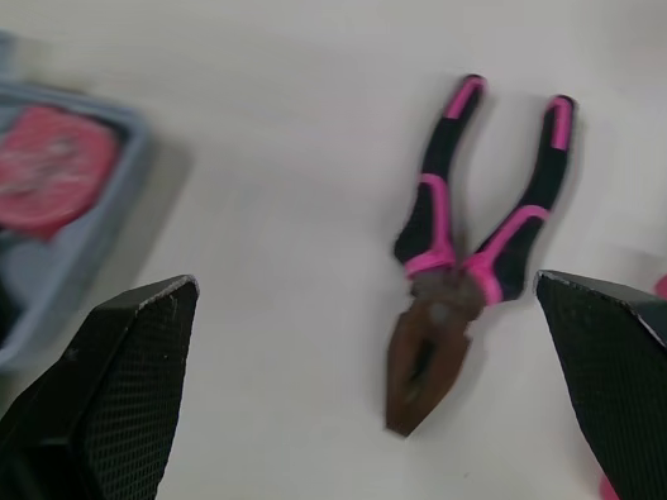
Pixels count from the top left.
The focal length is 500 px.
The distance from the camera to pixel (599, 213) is 19.4 centimetres.
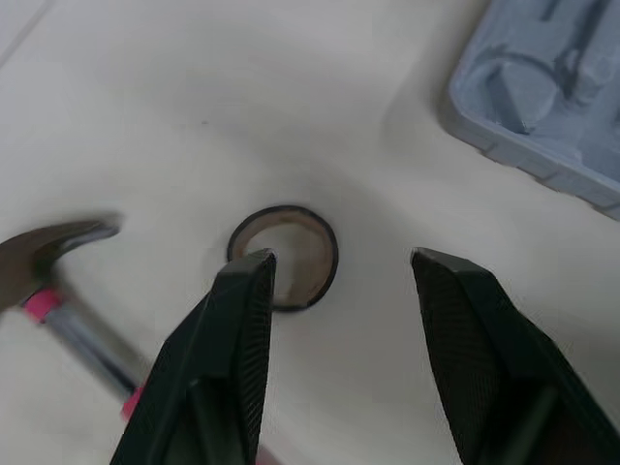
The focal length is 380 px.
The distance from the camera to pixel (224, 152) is 16.1 centimetres.
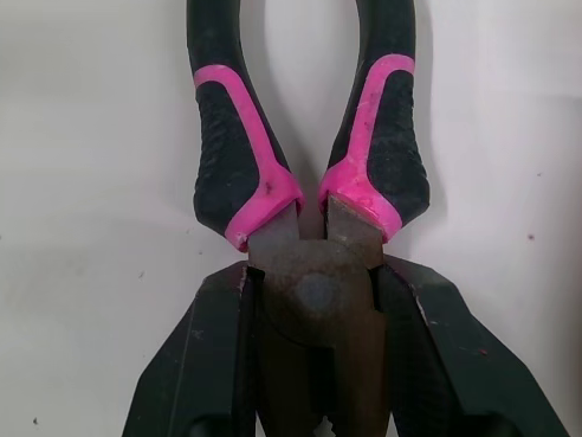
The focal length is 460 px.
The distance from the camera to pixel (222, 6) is 11.3 centimetres.
